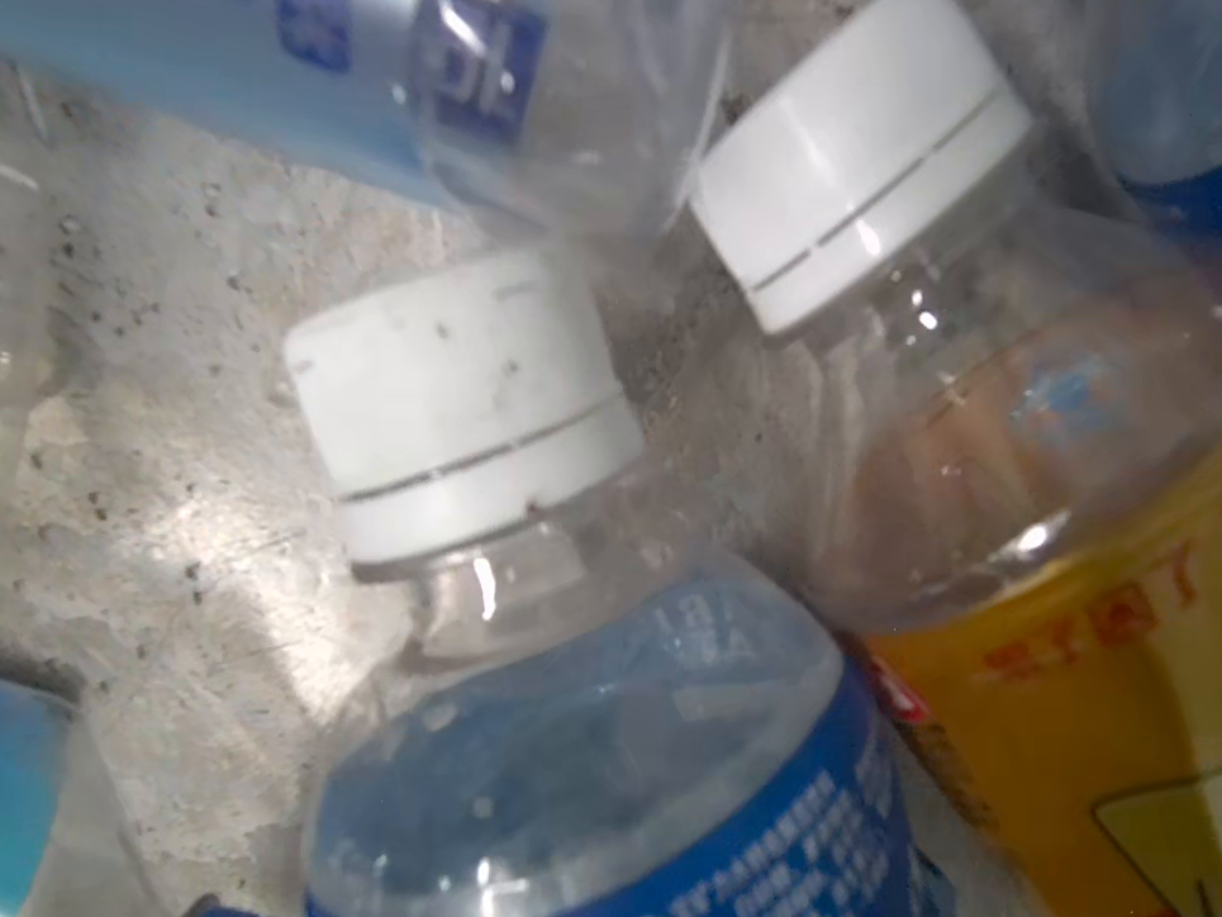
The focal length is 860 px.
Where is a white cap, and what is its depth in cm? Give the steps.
Location: (897, 115)
Endpoints: (787, 78), (920, 232)
Size in the image = √((920 - 787)² + (232 - 78)²) = 203 px
Physical size ≈ 2.0 cm
Distance from the camera = focal length × physical size / size in the image = 860 × 2.0 / 203 = 8.5 cm
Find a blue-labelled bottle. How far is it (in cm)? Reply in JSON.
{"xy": [636, 913], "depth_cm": 6.7}
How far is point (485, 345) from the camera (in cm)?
7.5
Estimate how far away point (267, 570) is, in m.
0.121
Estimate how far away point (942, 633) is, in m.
0.083
